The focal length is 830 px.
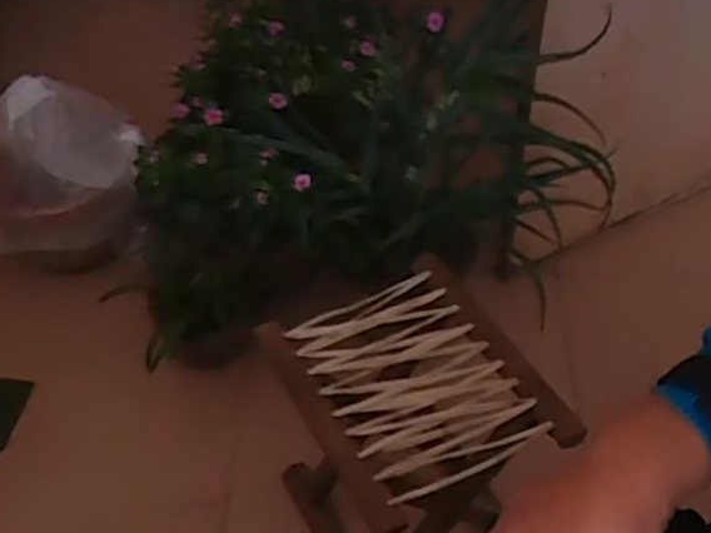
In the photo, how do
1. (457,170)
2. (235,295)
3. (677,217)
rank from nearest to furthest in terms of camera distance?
(457,170), (235,295), (677,217)

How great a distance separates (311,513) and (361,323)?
44.4cm

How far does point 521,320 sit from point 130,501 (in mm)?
887

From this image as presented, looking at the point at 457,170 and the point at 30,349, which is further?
the point at 30,349

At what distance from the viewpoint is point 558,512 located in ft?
1.44

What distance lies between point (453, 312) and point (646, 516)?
69.0 cm

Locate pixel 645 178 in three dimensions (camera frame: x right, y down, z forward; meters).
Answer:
(0.583, -0.177, 1.666)

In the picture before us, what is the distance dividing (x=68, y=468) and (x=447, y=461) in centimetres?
75.4

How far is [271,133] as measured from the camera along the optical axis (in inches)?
51.22

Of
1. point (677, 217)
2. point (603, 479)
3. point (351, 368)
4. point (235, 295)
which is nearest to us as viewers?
point (603, 479)

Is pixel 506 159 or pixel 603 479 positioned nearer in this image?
pixel 603 479

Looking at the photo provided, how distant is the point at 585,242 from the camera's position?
5.633 ft

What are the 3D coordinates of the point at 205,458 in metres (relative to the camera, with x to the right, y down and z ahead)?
(-0.268, 0.344, 1.478)

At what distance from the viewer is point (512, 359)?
1.05m

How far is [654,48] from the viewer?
1.40 meters

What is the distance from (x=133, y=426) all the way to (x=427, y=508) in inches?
24.05

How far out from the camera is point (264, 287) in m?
1.53

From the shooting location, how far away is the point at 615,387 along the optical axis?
6.578 feet

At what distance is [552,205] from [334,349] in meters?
0.40

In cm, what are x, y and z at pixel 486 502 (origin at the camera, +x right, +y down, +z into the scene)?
(20.4, 36.9, 128.9)

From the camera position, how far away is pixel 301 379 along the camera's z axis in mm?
1053

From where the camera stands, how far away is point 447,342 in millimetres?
1082

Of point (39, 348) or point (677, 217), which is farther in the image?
point (677, 217)
